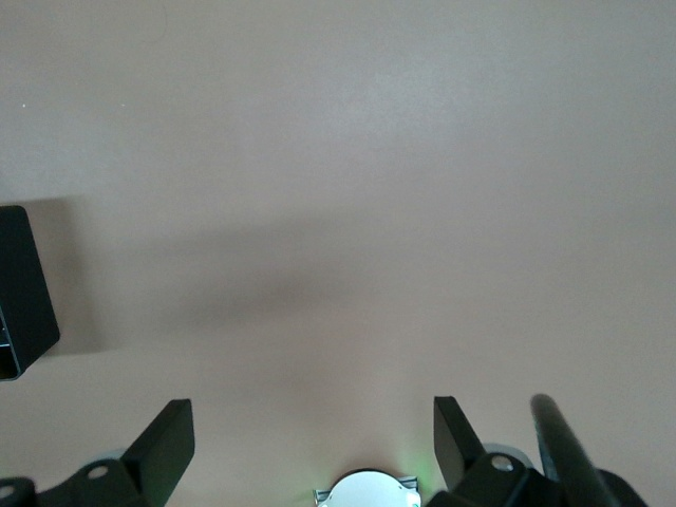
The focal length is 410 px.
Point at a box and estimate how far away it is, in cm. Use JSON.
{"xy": [21, 296], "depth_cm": 57.1}
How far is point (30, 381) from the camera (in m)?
0.68
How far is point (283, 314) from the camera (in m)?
0.65
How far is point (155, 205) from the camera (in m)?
0.61
